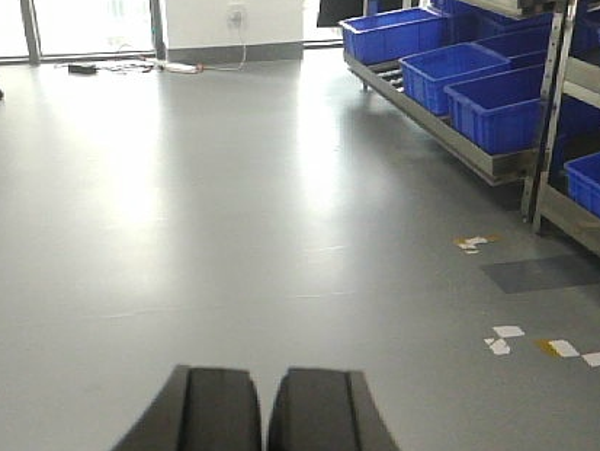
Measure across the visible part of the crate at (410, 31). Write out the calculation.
Actual size ≈ 49.5 cm
Edge pixels: (345, 44), (448, 25)
Apparent size = √((448 - 345)² + (44 - 25)²) = 105 px
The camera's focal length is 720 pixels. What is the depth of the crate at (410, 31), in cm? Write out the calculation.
Depth = focal length · actual size / apparent size = 720 · 49.5 / 105 = 339.4 cm
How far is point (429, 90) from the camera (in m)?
2.770
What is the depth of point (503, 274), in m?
2.112
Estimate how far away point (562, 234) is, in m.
2.328
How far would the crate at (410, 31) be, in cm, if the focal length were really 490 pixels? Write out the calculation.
Depth = focal length · actual size / apparent size = 490 · 49.5 / 105 = 231.0 cm
